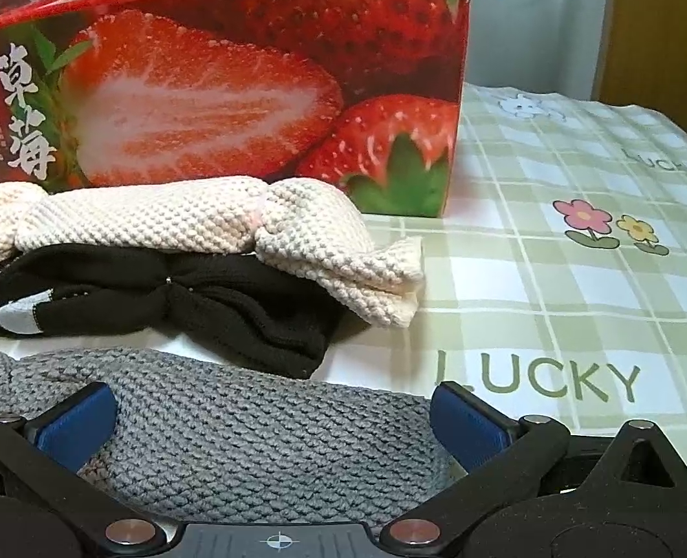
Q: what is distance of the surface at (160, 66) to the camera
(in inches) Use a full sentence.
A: In camera coordinates, the surface at (160, 66) has a depth of 8.3 in.
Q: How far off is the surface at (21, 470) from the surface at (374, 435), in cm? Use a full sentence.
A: distance from the surface at (374, 435) to the surface at (21, 470) is roughly 8.9 cm
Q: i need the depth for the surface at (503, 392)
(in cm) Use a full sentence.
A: The distance from the camera to the surface at (503, 392) is 17.4 cm.
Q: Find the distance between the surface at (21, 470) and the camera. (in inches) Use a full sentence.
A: The surface at (21, 470) has a depth from the camera of 2.4 in.
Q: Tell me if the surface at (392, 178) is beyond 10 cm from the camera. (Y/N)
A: Y
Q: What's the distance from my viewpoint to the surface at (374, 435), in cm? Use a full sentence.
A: The camera sees the surface at (374, 435) at a depth of 12.6 cm.
